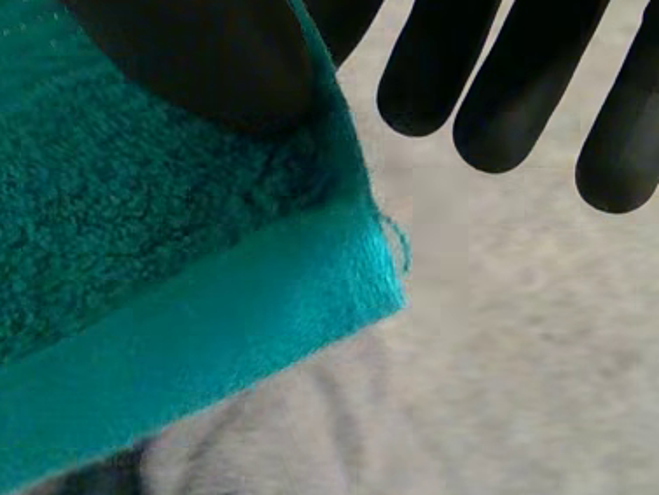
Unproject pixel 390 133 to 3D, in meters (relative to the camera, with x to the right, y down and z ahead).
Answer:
(0.067, -0.124, 0.743)

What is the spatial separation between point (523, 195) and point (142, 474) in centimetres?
48.0

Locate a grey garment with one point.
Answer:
[292,494]

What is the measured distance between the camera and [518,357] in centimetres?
77.2

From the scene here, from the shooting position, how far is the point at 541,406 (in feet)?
2.560

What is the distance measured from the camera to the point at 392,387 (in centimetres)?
83.6

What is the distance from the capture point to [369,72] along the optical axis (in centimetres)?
72.9

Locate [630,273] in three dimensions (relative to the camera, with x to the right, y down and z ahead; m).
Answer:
(0.316, 0.028, 0.699)

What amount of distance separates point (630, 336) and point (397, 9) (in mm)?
428

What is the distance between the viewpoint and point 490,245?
74.3 cm

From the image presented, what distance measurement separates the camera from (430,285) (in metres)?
0.782

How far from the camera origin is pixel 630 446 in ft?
2.486

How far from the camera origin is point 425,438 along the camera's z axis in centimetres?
84.5
